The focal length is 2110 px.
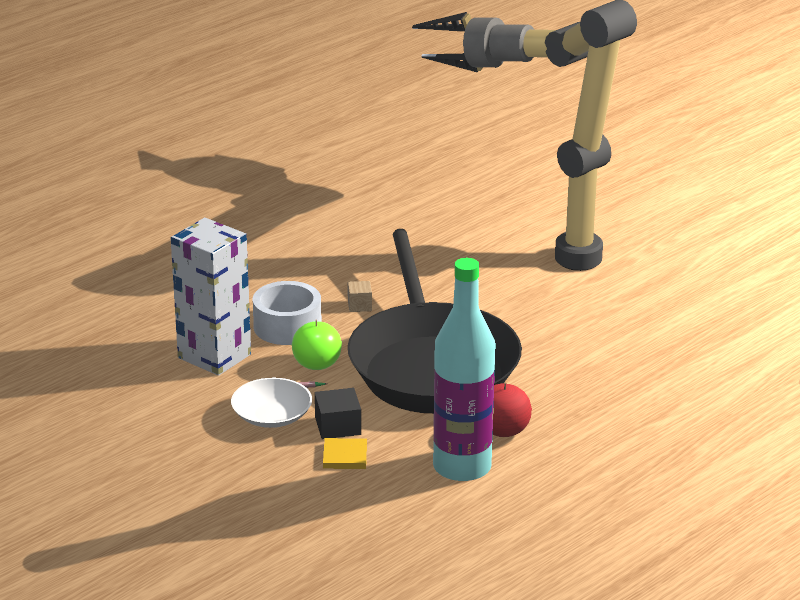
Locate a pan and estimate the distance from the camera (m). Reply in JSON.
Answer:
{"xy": [408, 343], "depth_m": 2.991}

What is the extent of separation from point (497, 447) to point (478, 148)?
86.0cm

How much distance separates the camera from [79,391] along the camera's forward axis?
9.484 ft

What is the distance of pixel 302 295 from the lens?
3.04 metres

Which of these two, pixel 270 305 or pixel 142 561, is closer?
pixel 142 561

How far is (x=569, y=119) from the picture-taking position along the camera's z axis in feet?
11.85

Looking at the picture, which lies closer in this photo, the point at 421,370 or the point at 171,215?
the point at 421,370

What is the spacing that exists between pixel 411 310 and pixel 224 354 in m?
0.28

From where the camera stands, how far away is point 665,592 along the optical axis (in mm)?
2526

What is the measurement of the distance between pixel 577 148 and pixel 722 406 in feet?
1.50

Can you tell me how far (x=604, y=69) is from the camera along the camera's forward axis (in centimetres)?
299.6

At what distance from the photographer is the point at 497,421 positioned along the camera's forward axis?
2764mm

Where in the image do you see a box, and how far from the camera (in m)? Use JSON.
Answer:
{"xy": [211, 295], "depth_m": 2.861}

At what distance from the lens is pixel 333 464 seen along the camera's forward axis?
2736 mm

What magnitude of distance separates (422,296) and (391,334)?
0.253 ft

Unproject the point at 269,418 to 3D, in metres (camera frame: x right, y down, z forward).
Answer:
(-0.175, 0.159, 2.830)

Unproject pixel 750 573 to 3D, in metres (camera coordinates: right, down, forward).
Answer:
(0.424, 0.331, 2.558)

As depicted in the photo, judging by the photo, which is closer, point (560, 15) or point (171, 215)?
point (171, 215)

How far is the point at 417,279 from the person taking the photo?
3.05 meters
